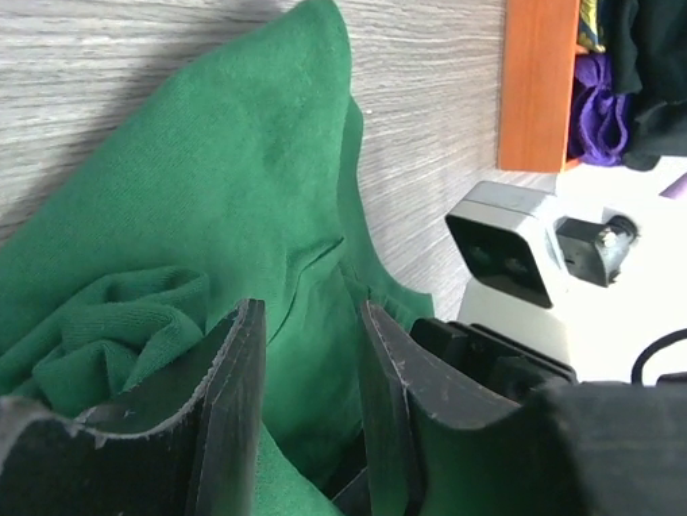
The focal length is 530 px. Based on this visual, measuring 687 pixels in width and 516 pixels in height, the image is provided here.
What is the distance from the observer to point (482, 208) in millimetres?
196

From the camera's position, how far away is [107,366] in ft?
0.412

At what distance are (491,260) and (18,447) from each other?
0.188 metres

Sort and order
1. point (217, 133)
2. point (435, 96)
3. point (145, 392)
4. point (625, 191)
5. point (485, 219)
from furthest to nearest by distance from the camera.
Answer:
1. point (625, 191)
2. point (435, 96)
3. point (485, 219)
4. point (217, 133)
5. point (145, 392)

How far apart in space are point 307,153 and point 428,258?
6.21 inches

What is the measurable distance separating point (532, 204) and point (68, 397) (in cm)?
15.4

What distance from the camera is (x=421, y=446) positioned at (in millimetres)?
64

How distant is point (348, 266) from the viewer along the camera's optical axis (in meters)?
0.240

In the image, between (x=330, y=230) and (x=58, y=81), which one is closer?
(x=58, y=81)

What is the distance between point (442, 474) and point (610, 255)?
15.1 centimetres

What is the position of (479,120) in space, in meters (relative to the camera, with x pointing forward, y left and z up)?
(0.367, -0.094, 0.094)

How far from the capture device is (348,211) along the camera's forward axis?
23.7cm

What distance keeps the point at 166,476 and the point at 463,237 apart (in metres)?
0.168

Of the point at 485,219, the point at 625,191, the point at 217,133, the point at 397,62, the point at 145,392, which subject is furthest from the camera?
the point at 625,191

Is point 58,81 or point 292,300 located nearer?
point 58,81

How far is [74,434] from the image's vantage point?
40mm

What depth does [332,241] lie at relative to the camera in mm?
222

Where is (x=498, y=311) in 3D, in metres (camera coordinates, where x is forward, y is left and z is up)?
(0.216, -0.062, -0.021)

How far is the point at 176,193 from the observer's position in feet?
0.478

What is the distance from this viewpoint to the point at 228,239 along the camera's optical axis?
6.65 inches

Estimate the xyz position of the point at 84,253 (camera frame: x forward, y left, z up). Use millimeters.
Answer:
(126, 63, 1)

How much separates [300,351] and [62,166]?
4.52 inches

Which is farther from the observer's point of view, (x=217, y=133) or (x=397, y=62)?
(x=397, y=62)
